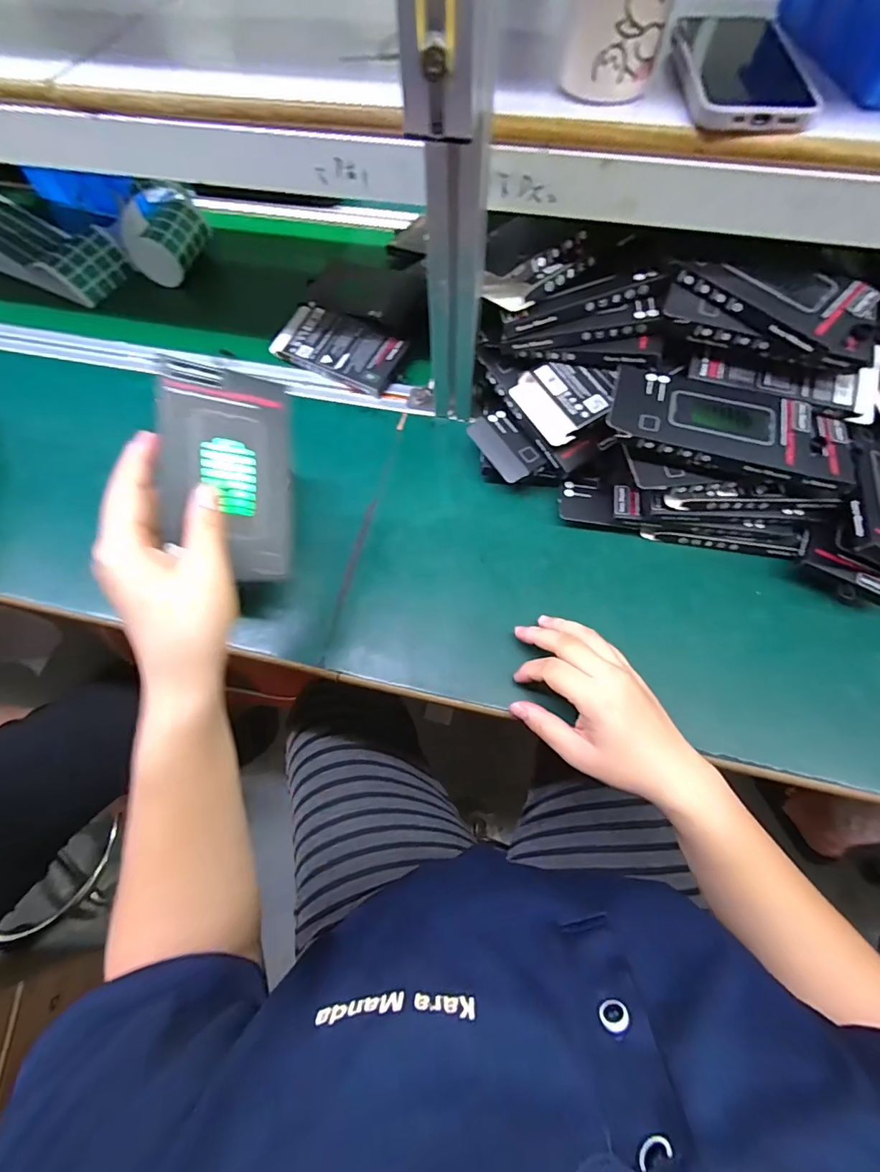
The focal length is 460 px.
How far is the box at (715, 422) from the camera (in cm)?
38.1
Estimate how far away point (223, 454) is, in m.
0.286
